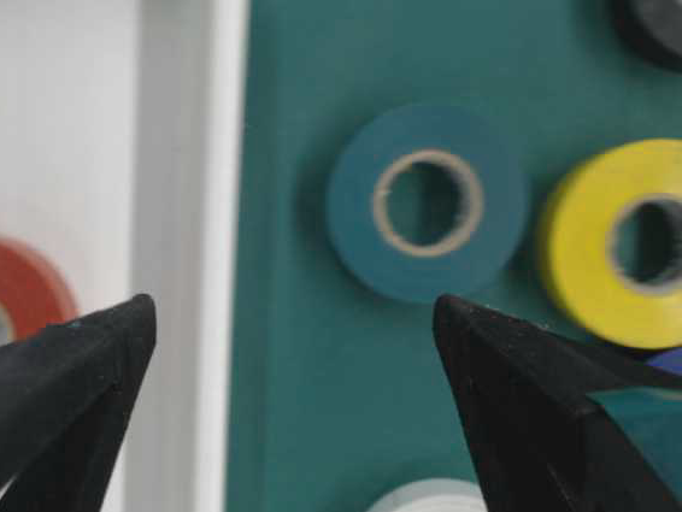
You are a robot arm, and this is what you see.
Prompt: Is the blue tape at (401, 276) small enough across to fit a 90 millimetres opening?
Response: Yes.

